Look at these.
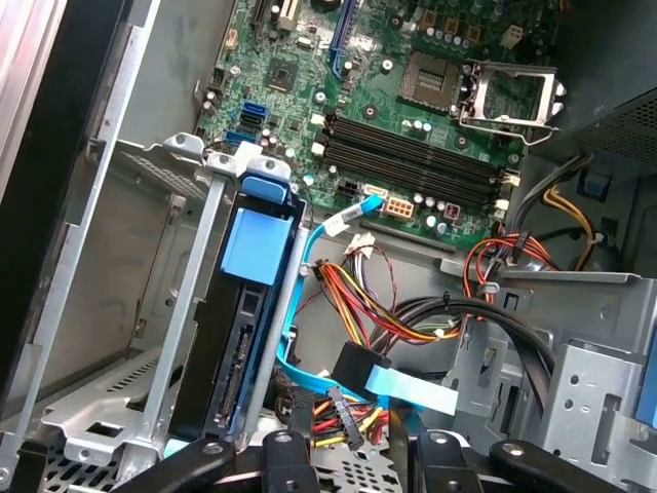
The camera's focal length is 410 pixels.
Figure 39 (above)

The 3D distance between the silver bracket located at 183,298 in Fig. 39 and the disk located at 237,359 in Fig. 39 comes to 3.3 centimetres.
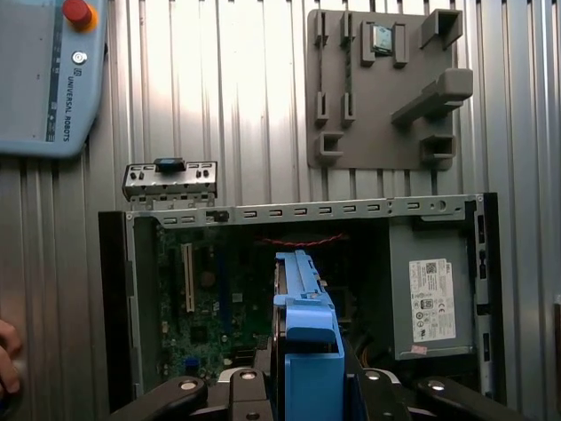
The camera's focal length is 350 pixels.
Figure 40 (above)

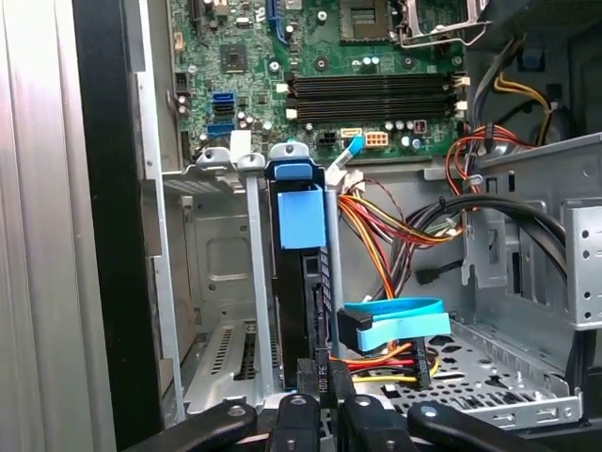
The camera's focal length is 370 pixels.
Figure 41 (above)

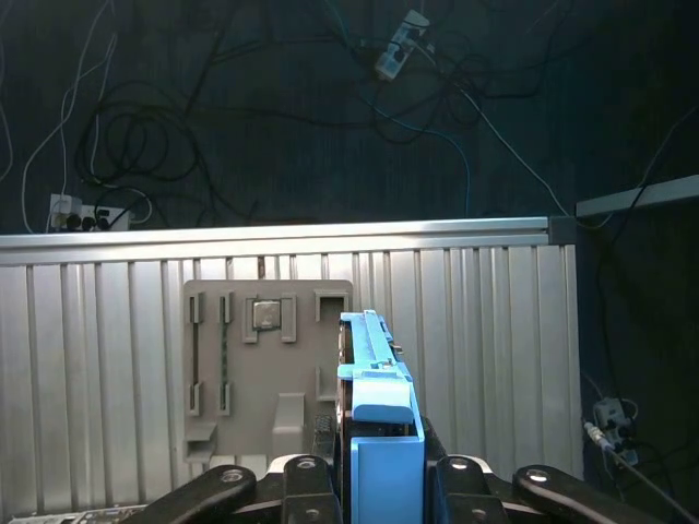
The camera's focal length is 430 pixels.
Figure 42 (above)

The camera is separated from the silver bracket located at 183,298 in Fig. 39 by 16.0 centimetres.
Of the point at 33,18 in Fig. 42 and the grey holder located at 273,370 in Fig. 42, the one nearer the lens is the grey holder located at 273,370 in Fig. 42.
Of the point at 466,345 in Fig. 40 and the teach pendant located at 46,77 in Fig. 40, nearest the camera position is the point at 466,345 in Fig. 40.
